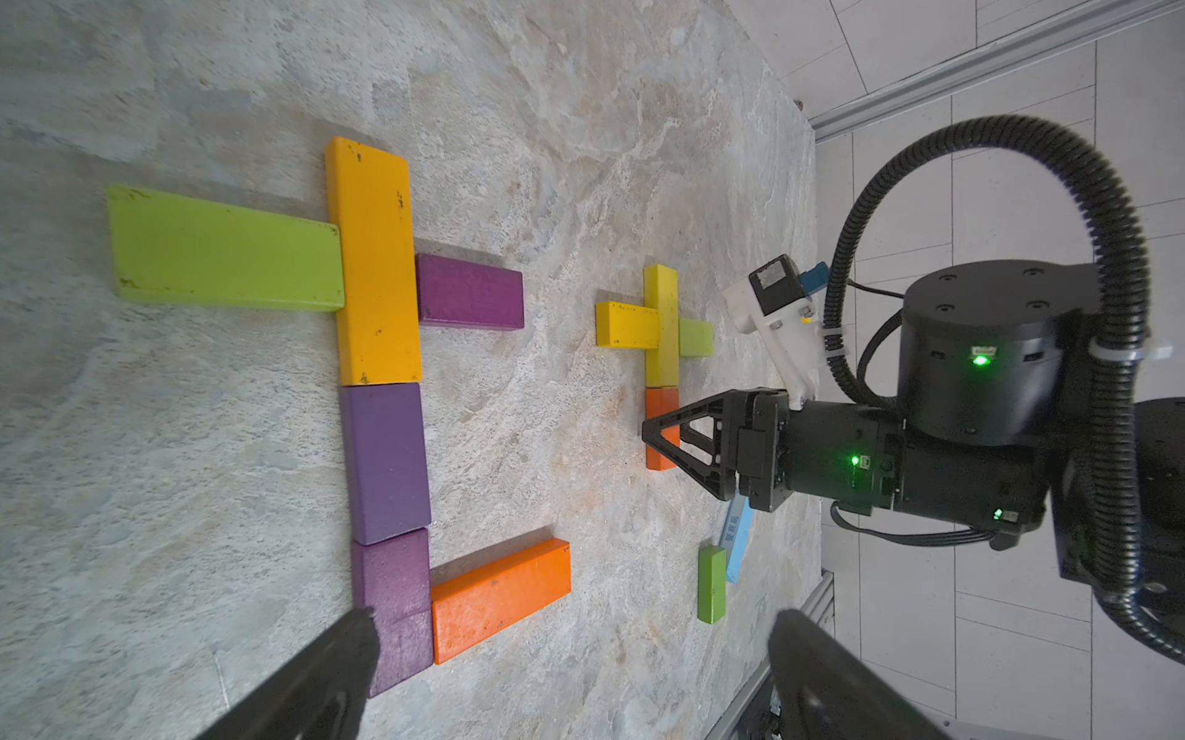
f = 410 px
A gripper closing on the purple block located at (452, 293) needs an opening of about 2.9cm.
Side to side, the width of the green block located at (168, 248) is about 3.0cm.
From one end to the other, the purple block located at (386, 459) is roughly 5.8cm.
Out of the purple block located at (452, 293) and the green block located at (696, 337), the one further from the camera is the green block.
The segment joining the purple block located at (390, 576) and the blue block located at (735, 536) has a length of 34.4cm.
